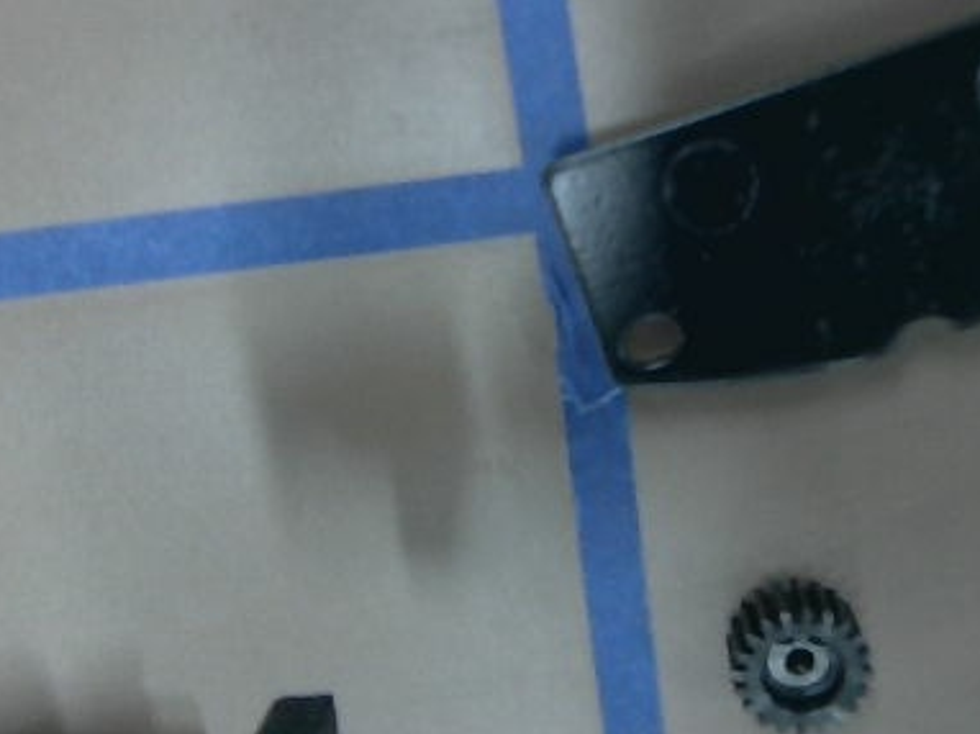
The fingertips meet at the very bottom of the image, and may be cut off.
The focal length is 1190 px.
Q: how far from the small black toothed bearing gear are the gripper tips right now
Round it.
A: Measured at the fingertips, my distance to the small black toothed bearing gear is 3 cm.
